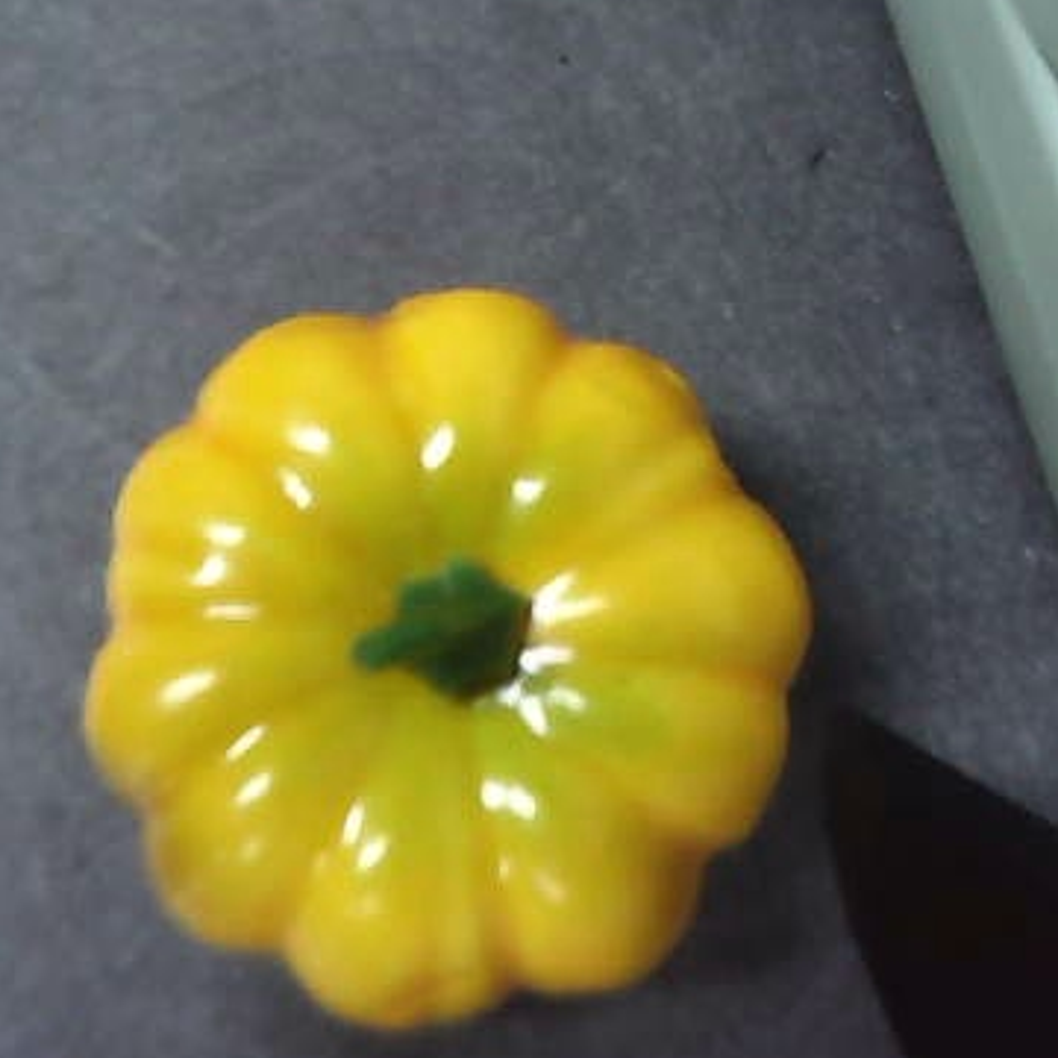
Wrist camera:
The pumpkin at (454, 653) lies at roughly 12.9 cm from the camera.
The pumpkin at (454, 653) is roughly 7.3 cm across.
